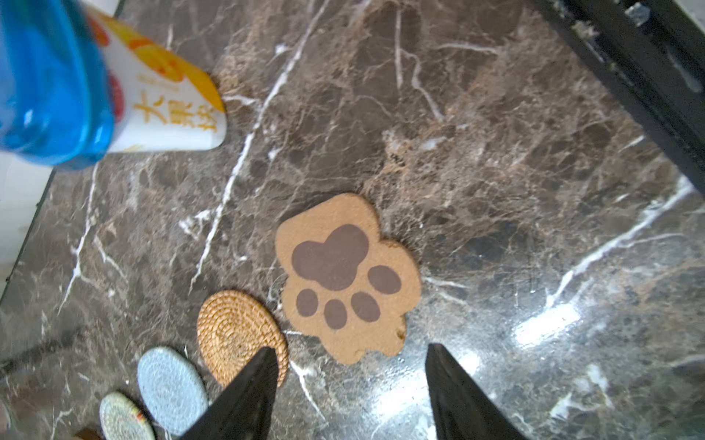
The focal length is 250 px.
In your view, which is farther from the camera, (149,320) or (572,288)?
(149,320)

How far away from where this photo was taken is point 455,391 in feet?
0.232

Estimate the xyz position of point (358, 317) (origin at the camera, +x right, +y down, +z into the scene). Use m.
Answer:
(0.006, 0.072, 0.192)

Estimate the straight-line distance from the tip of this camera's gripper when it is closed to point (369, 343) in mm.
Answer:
106

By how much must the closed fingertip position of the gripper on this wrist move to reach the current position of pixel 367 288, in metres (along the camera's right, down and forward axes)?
(0.011, -0.002, 0.091)

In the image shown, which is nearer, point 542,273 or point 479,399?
point 479,399

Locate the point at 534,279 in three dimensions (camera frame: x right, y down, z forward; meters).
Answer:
(0.114, 0.035, 0.154)

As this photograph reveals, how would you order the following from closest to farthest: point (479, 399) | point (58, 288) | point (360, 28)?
point (479, 399) → point (360, 28) → point (58, 288)

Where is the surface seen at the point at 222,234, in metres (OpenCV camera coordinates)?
(-0.121, 0.014, 0.232)

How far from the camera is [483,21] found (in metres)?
0.142

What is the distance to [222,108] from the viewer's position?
0.203 m

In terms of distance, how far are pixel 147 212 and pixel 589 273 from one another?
0.375m

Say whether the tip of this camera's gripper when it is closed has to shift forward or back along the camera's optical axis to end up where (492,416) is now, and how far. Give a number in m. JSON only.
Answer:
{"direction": "back", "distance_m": 0.034}

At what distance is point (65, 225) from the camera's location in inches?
12.38

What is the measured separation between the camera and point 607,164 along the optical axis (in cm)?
13.4

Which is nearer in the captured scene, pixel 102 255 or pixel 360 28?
pixel 360 28

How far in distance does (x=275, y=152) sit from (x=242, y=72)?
6.4 cm

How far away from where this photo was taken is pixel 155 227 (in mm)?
260

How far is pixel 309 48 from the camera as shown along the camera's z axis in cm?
17.7

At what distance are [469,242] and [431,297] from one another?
0.045 meters

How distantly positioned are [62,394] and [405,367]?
21.99 inches

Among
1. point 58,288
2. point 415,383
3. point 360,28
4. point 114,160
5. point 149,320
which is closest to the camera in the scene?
point 360,28

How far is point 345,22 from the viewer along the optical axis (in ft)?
0.545

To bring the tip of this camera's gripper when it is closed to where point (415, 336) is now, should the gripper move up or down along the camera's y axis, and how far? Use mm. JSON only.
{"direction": "down", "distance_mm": 32}

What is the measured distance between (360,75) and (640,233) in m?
0.184

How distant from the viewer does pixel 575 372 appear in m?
0.155

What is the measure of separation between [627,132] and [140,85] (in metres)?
0.262
